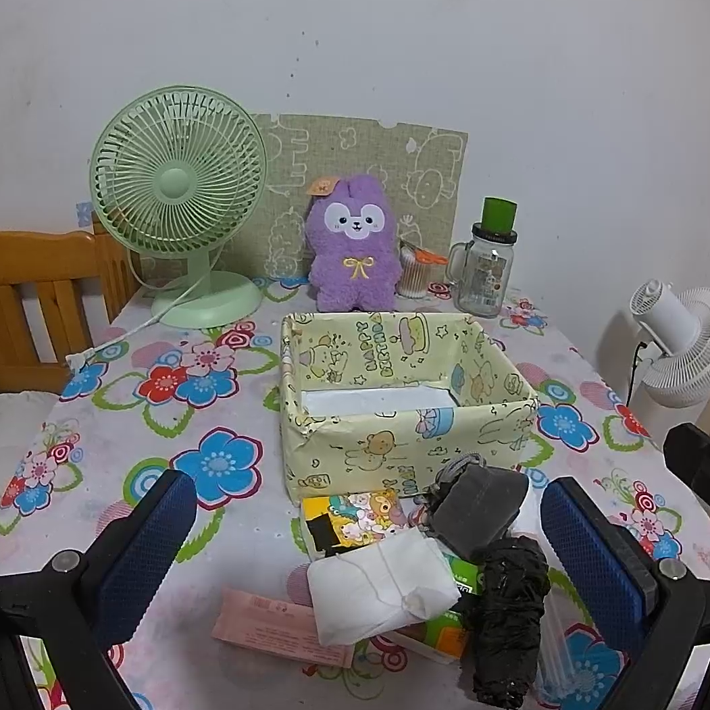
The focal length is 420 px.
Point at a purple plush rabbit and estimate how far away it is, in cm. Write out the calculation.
Pixel: (348, 225)
Edge pixels: (311, 247), (394, 240)
Size in pixels = sqrt((394 - 311)^2 + (247 - 240)^2) = 83 px
Actual size ≈ 12.6 cm
Depth = focal length * actual size / size in pixels = 420 * 12.6 / 83 = 63.8 cm
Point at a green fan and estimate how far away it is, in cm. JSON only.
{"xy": [179, 167], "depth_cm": 39.2}
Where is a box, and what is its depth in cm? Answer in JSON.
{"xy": [344, 454], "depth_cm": 28.8}
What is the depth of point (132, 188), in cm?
39.5
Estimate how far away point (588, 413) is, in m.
0.459
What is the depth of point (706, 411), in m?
1.037
